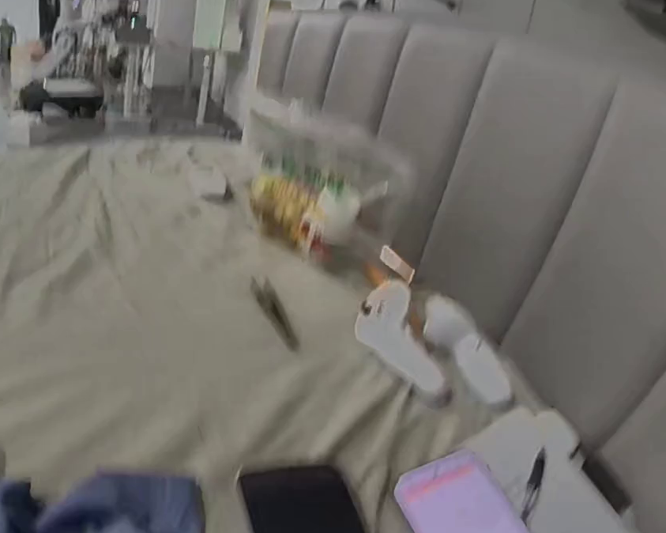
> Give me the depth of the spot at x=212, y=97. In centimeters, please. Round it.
About 416cm from the camera.
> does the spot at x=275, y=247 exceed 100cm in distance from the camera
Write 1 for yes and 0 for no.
0
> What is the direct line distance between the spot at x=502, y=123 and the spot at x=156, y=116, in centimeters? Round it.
I'd say 343cm.
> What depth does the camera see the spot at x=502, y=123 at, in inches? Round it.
It's about 19in away.
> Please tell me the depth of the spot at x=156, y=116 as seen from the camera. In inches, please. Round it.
Depth: 133in.
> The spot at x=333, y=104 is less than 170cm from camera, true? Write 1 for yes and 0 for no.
1
